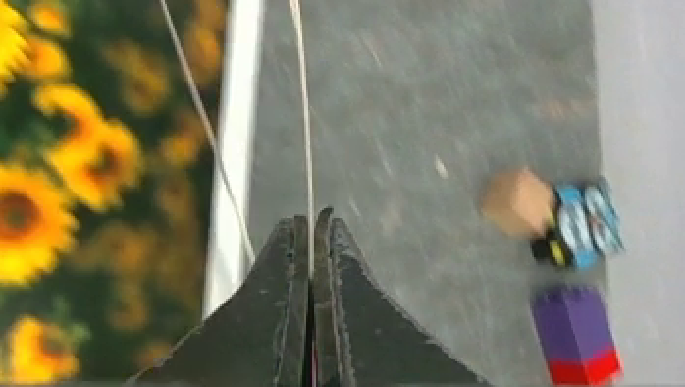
From the lens, the surface at <326, 73> is about 497 mm away.
The z-distance from the camera to the surface at <230, 124> is 457 mm.
Measured in 3D, the distance from the surface at <342, 334> to the surface at <30, 222> is 336 mm.
Between the surface at <207, 40> and the surface at <30, 222>, the one more in the foreground is the surface at <30, 222>.
